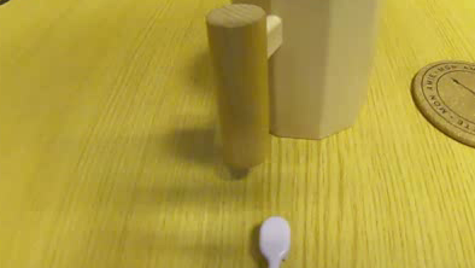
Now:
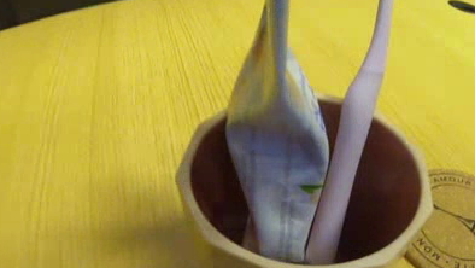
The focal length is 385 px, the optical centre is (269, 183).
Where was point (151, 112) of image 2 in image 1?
hidden
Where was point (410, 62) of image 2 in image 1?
out of view
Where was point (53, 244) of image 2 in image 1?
[145, 59]
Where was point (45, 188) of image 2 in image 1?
[153, 30]
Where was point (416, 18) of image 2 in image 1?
out of view
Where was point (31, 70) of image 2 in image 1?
out of view
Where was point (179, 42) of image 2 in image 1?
out of view
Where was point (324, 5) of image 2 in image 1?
out of view
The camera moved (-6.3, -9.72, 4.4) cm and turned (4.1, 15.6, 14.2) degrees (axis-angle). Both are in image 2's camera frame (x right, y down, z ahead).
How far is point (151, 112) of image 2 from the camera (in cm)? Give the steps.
In image 1: hidden, so can't triangulate
Depth ~ 28.3 cm
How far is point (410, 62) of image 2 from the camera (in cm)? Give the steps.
In image 1: out of view, so can't triangulate
Depth ~ 34.5 cm
